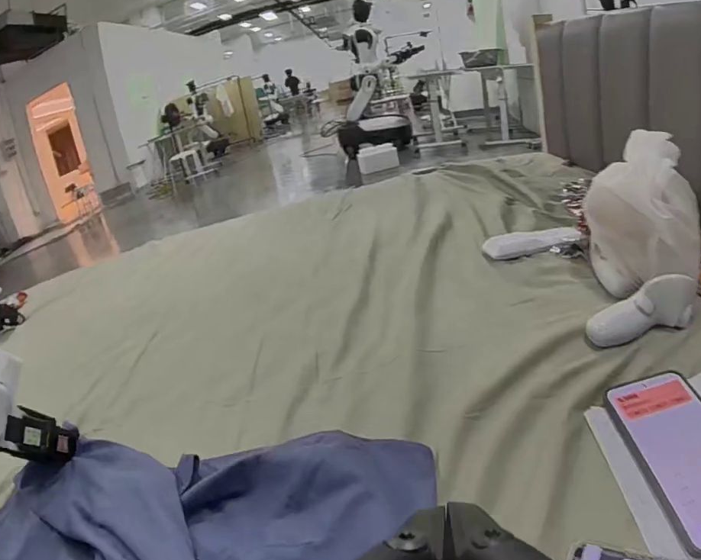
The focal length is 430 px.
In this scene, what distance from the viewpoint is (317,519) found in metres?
0.278

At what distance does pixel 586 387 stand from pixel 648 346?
91 millimetres

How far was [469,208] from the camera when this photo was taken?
2.543 ft

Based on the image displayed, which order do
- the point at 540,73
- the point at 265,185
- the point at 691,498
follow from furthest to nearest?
the point at 265,185, the point at 540,73, the point at 691,498

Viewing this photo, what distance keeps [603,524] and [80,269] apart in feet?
4.586

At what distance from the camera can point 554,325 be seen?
1.357 feet

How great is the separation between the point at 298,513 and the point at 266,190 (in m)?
3.933

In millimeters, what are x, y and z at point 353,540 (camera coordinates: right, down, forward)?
(-5, 172, 257)

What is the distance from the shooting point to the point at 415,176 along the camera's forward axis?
1.079m

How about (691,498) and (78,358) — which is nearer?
(691,498)

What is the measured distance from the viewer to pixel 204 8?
6499 millimetres

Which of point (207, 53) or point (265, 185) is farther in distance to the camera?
point (207, 53)

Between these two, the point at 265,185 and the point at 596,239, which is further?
the point at 265,185

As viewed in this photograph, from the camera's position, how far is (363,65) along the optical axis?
3.818 meters

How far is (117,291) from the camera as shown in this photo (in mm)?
885

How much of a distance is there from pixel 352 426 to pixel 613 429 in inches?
8.64

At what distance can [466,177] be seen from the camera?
959 millimetres

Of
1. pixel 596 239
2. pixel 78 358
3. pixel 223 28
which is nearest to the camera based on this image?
pixel 596 239

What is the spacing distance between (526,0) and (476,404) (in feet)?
12.385

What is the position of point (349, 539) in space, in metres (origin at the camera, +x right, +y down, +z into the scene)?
(-0.008, 0.172, 0.258)

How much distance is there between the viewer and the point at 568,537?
0.216 metres

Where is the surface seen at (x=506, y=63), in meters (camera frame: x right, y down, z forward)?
(1.241, -1.902, 3.296)

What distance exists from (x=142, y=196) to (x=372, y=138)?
384.0 cm
